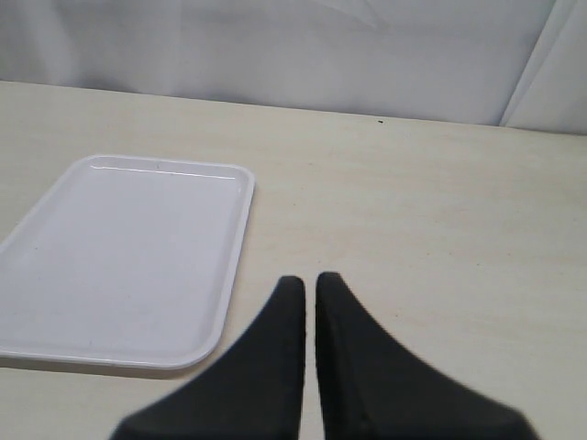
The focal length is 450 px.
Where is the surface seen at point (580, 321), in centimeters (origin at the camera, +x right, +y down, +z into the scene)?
(24.2, 10.0, 38.4)

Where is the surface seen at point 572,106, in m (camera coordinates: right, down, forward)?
(0.403, -0.138, 0.657)

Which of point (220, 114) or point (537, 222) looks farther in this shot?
point (220, 114)

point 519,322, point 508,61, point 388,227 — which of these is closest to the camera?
point 519,322

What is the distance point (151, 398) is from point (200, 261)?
0.430 ft

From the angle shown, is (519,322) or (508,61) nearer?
(519,322)

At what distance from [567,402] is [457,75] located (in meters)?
0.466

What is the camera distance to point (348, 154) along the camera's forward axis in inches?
23.48

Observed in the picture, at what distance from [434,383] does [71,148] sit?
0.580 metres

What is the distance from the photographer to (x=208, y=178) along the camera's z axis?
0.520 m

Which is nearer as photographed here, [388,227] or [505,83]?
[388,227]

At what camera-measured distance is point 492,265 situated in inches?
17.05

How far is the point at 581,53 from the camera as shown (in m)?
0.612

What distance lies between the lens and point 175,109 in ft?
2.220

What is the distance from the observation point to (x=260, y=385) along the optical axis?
0.065 m

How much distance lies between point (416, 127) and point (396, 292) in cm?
35.3

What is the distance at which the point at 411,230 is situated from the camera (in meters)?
0.470

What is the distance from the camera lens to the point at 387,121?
689 millimetres

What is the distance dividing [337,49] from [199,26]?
0.200 m

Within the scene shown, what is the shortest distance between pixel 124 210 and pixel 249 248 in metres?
0.138

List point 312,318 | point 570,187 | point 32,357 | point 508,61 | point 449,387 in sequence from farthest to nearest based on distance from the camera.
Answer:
point 508,61 → point 570,187 → point 32,357 → point 312,318 → point 449,387

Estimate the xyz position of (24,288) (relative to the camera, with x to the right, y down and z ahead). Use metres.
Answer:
(-0.217, 0.070, 0.370)

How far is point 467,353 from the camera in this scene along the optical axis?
0.349m
